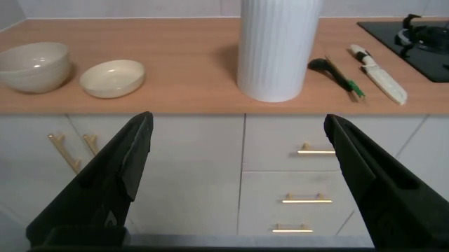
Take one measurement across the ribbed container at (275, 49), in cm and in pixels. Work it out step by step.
Physical size ≈ 13.2 cm
Edge pixels: (239, 47), (310, 52)
Size in the image = √((310 - 239)² + (52 - 47)²) = 71 px
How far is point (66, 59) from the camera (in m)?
0.499
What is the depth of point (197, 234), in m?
0.966
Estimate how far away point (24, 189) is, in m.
0.729
